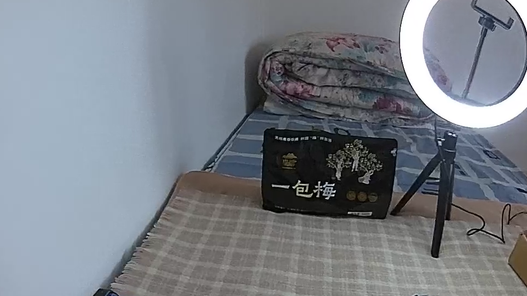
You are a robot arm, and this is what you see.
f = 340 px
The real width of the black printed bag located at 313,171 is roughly 144 millimetres.
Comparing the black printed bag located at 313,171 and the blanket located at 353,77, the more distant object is the blanket.
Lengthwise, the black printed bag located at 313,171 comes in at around 232 millimetres.
